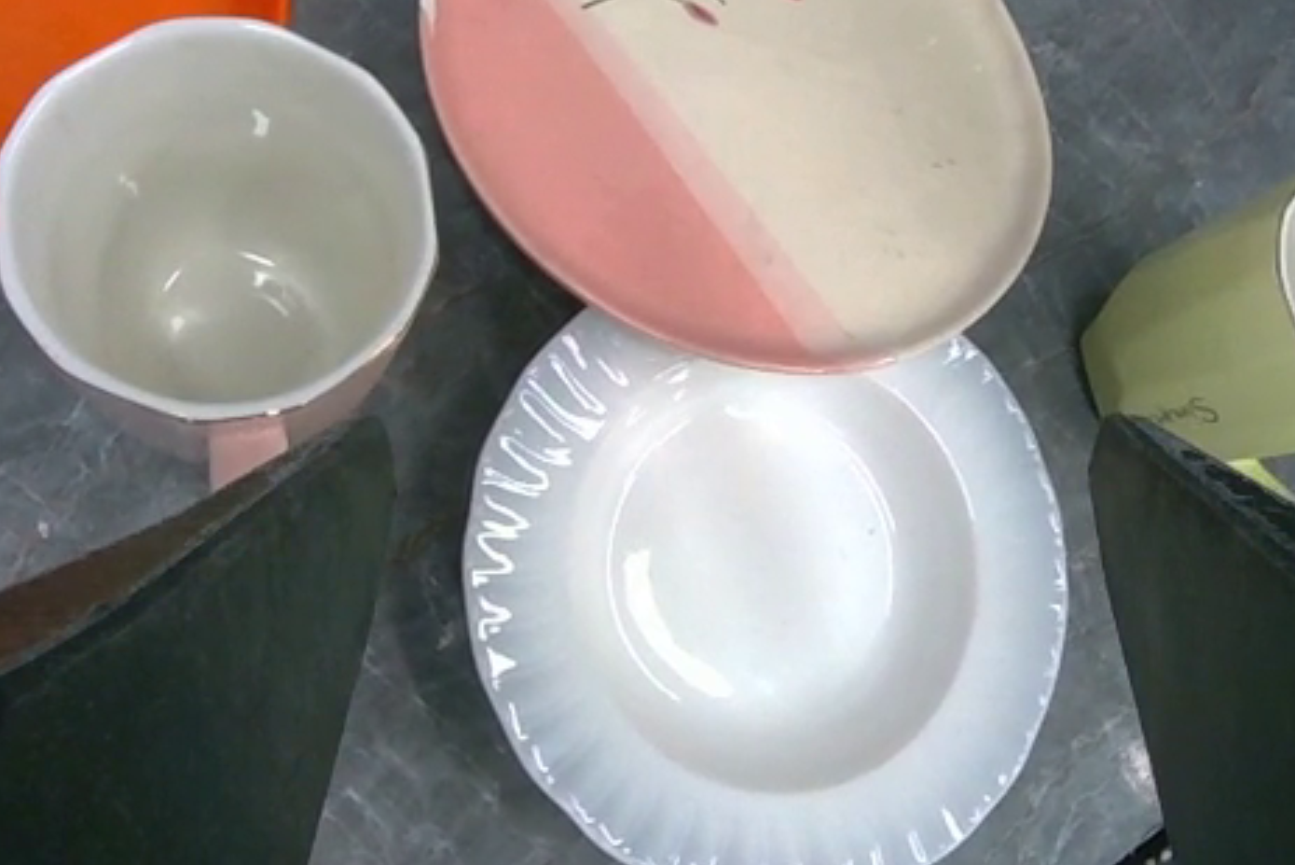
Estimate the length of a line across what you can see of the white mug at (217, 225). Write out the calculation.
Actual size: about 8.4 cm
Opposite edges: (64, 71), (374, 382)
Size in pixels = sqrt((374 - 64)^2 + (382 - 71)^2) = 439 px
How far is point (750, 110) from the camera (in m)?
0.378
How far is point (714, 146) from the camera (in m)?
0.367
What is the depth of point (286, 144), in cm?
27.8
